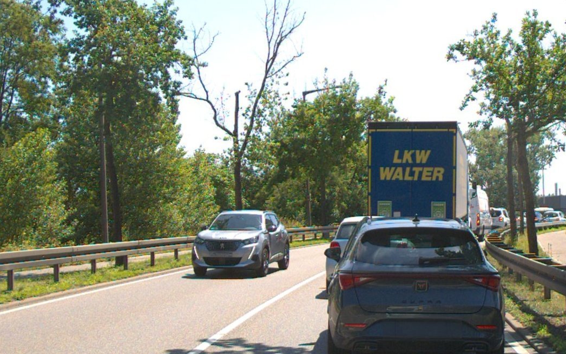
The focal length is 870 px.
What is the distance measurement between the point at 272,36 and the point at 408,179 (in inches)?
484

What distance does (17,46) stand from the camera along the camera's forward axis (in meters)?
49.0

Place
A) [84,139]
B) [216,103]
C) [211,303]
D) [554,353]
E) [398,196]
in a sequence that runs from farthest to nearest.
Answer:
[84,139] → [216,103] → [398,196] → [211,303] → [554,353]

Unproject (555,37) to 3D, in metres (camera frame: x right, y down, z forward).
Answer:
(7.14, -3.48, 22.64)

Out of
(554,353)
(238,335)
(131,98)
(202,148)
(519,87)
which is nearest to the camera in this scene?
(554,353)

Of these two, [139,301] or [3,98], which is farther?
[3,98]

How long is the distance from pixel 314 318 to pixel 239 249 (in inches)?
350

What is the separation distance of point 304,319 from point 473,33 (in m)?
9.68

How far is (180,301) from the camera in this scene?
15.0m

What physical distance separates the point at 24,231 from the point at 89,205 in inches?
446

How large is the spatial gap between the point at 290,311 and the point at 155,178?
2448 centimetres

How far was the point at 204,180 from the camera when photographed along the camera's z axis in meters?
49.0

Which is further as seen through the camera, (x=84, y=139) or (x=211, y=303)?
(x=84, y=139)

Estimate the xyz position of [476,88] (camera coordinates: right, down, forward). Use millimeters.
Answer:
(4687, -2039, 21015)

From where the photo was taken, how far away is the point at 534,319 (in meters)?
11.4

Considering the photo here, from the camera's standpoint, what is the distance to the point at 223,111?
1376 inches

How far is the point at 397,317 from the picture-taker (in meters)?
7.67

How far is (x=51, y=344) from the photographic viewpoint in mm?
10043

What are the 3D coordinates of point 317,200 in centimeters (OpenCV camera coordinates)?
(233, 150, 5839)

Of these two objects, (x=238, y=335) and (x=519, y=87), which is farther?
(x=519, y=87)

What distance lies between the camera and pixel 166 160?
120 feet

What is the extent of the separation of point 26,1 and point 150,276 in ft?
25.1

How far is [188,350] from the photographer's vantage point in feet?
31.6
